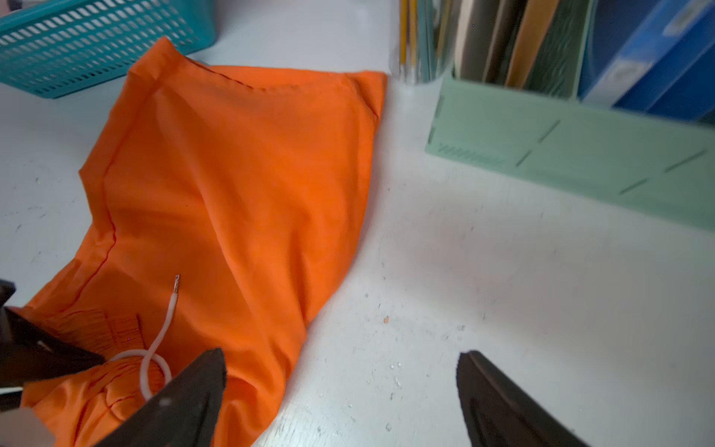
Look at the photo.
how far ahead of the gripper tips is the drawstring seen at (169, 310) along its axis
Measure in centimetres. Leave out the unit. 11.7
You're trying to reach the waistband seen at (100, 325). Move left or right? left
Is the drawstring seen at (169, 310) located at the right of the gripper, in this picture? No.
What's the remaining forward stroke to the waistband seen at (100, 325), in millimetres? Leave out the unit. 100
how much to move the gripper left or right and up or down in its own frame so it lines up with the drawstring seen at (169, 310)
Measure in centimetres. 17.5 left; 8.9 down
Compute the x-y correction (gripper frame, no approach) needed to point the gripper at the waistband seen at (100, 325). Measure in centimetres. 22.7 left; 9.1 down
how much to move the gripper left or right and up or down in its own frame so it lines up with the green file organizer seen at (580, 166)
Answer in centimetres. 18.5 right; 3.7 up
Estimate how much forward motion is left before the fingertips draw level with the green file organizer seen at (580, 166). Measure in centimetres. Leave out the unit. 13.8
